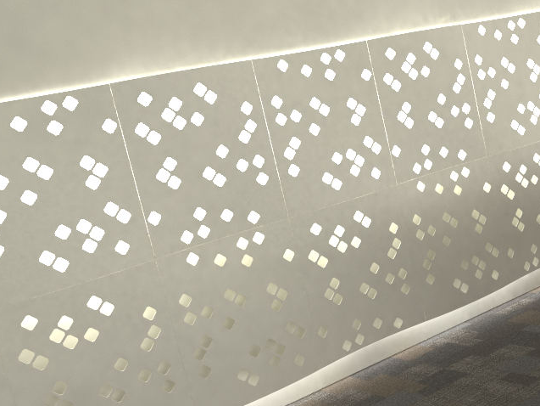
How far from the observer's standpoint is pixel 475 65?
3.66 meters

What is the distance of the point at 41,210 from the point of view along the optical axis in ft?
8.51

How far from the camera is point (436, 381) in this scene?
2960mm

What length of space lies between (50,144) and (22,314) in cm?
58

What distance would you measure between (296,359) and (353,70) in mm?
1269

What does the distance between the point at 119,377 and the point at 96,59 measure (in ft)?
3.76

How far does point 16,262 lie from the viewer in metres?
2.54

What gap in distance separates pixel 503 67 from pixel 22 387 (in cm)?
268

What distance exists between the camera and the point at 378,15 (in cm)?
344

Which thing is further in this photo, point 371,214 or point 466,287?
point 466,287

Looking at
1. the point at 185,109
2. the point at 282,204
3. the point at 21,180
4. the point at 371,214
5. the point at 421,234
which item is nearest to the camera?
the point at 21,180

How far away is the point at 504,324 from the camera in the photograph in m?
3.44

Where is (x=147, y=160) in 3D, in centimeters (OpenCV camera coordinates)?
(-45, -16, 279)

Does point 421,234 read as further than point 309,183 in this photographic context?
Yes

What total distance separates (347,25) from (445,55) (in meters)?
0.53

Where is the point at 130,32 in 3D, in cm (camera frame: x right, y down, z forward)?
(-52, -63, 284)

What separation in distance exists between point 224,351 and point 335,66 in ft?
4.24

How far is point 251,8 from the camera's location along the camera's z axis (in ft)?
10.2

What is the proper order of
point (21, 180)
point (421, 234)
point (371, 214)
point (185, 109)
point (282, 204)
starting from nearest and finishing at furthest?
point (21, 180) < point (185, 109) < point (282, 204) < point (371, 214) < point (421, 234)

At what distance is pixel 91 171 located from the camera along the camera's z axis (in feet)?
8.82

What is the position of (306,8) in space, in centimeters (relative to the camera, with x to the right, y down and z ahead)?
(16, -83, 324)

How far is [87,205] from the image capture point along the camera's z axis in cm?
267

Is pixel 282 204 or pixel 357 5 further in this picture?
pixel 357 5
